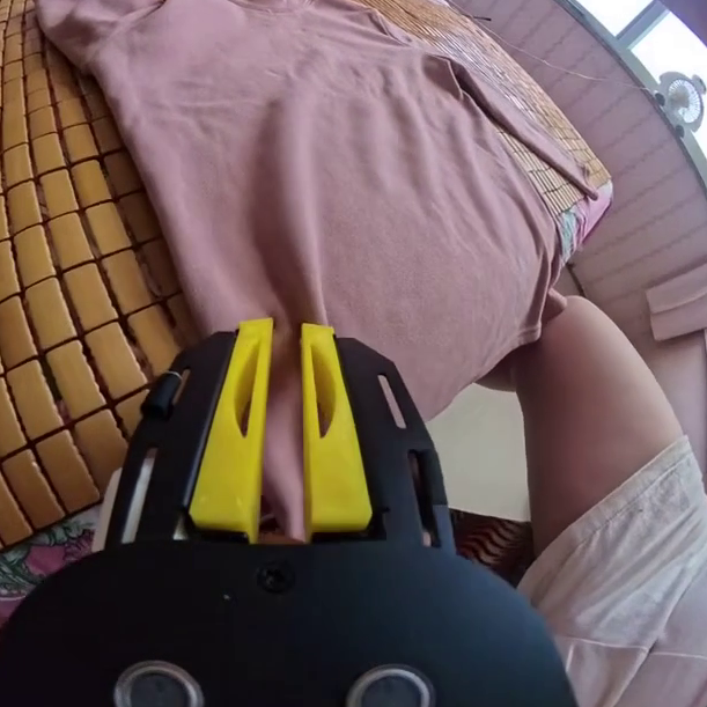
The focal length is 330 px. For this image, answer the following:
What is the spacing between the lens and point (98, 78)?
146 millimetres

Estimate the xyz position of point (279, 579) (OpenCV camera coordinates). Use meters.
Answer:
(-0.012, 0.042, 0.052)

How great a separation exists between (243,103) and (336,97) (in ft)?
0.345

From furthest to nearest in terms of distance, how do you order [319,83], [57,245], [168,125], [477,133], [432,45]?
[432,45] > [477,133] > [319,83] > [168,125] > [57,245]

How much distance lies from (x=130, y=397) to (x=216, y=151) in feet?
0.588

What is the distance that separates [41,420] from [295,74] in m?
0.365

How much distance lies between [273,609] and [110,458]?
14.3cm

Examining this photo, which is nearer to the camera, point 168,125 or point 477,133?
point 168,125

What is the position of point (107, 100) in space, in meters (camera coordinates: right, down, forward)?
(-0.182, -0.194, 0.152)

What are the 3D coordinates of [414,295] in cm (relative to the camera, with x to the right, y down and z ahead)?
(4.8, -4.4, 25.0)

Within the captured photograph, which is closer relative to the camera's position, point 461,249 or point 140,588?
point 140,588

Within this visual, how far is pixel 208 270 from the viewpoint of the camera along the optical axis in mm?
173

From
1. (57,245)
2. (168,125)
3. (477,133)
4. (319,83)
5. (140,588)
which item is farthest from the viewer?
(477,133)

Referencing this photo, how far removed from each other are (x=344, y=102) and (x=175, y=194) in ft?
0.699

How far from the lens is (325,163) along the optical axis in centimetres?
23.4

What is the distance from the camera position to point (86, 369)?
134mm

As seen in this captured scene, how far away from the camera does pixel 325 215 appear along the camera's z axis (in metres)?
0.223

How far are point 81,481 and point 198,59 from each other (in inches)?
13.77

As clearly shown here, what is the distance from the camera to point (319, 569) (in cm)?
5.1

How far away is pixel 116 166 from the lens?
6.34 inches

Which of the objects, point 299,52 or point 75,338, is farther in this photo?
point 299,52

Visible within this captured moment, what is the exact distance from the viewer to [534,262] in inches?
14.09

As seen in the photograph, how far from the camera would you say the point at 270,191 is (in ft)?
0.666
